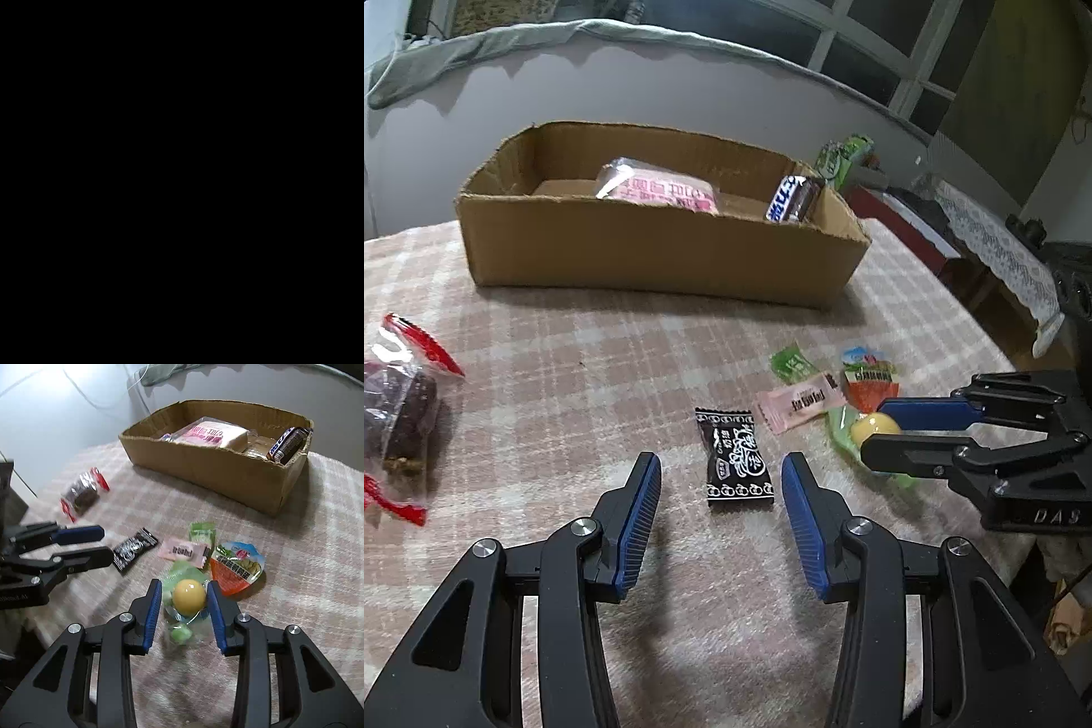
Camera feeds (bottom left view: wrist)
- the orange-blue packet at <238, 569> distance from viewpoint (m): 0.123
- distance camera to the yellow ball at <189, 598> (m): 0.112
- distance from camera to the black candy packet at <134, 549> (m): 0.164
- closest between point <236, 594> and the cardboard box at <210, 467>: point <236, 594>
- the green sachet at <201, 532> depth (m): 0.164
